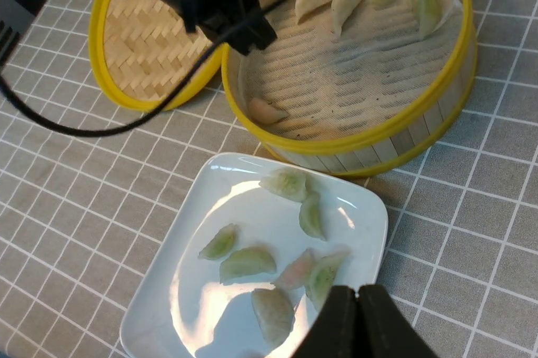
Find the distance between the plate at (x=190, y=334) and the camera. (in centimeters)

48.0 cm

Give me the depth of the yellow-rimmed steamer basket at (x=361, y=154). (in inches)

17.5 in

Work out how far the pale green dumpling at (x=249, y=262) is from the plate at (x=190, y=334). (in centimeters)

9.4 cm

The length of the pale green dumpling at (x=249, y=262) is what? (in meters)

0.057 m

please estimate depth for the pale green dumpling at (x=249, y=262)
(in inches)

18.7 in

